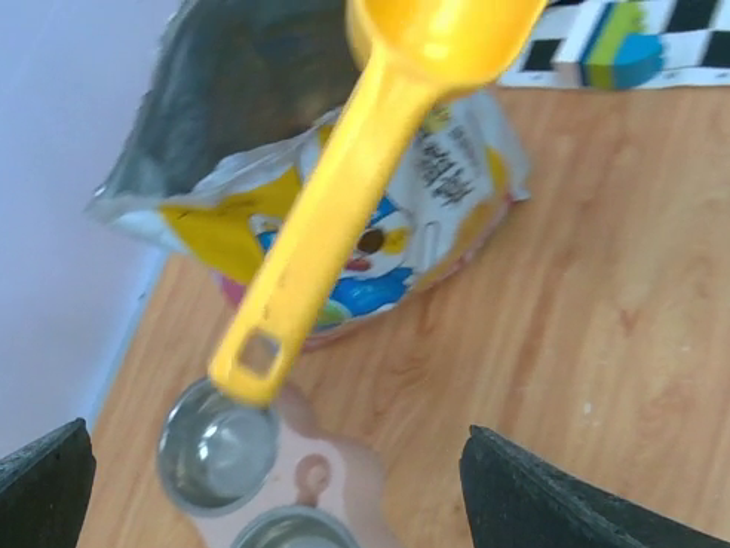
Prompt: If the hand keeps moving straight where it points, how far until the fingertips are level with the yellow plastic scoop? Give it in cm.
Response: approximately 12.3 centimeters

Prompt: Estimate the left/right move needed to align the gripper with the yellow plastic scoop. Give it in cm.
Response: right by 4.9 centimeters

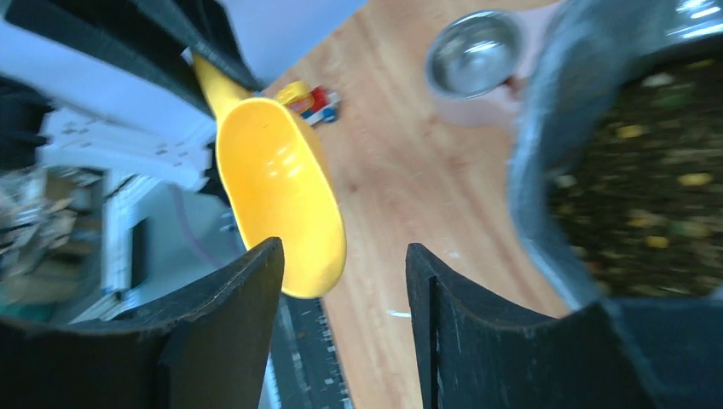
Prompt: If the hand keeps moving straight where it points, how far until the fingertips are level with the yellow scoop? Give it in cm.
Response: approximately 7.7 centimeters

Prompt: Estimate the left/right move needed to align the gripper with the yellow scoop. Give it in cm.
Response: left by 4.6 centimeters

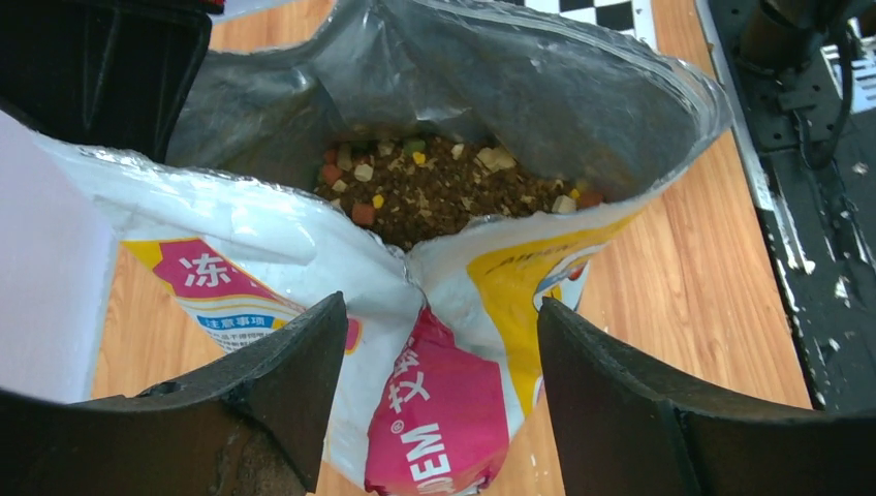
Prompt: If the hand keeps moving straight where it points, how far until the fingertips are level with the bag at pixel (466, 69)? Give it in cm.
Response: approximately 12.5 centimeters

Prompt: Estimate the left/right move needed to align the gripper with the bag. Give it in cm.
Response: right by 1.1 centimeters

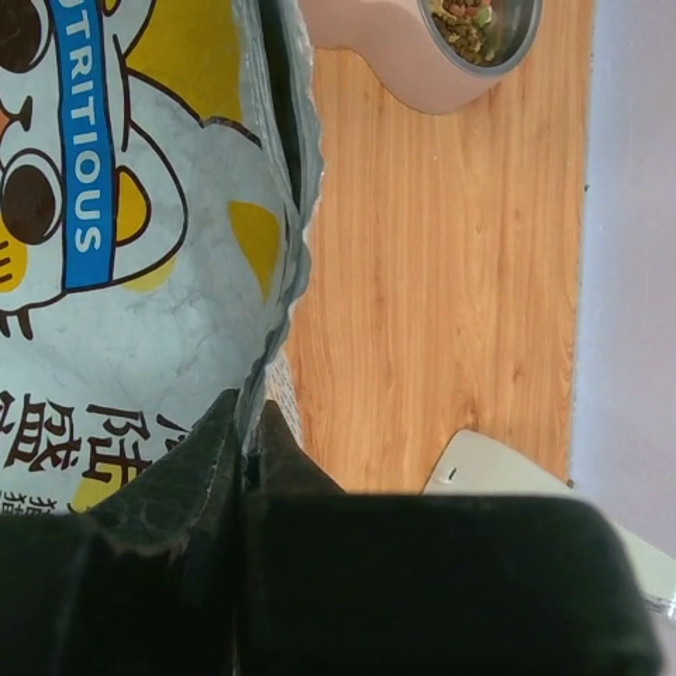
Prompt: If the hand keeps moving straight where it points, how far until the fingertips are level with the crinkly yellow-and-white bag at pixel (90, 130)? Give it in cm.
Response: approximately 5.9 centimeters

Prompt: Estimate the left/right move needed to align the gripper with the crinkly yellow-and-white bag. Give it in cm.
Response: left by 4.2 centimeters

